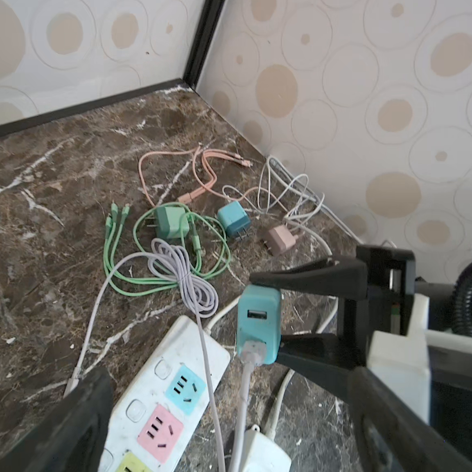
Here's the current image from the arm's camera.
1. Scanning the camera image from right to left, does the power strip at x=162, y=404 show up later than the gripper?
yes
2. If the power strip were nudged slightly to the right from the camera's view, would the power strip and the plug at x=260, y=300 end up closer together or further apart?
closer together
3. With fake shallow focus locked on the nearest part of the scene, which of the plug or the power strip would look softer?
the power strip
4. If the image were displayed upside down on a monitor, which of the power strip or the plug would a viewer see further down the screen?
the plug
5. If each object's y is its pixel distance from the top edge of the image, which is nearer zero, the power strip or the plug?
the plug
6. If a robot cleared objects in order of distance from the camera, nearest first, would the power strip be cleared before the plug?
no
